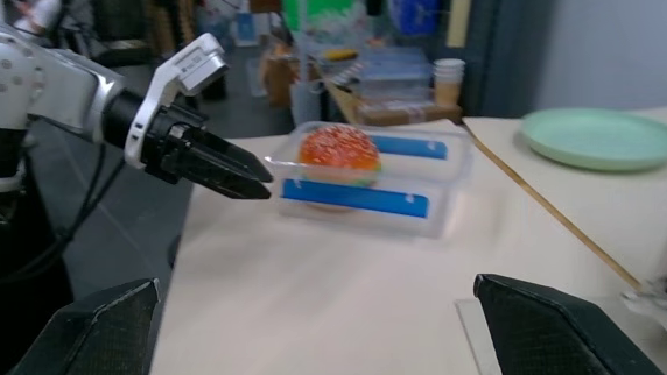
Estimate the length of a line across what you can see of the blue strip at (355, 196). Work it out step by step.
True size ~ 14.2 cm
Endpoints: (284, 187), (429, 207)
Size in pixels = sqrt((429 - 284)**2 + (207 - 187)**2) = 146 px
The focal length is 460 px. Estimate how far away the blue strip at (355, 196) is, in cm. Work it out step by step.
Distance from the camera = focal length * true size / size in pixels = 460 * 14.2 / 146 = 44.7 cm
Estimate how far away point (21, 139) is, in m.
0.343
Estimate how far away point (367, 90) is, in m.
1.197
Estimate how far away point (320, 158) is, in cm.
46.9
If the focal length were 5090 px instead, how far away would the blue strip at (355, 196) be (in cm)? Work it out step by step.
Distance from the camera = focal length * true size / size in pixels = 5090 * 14.2 / 146 = 495.1 cm
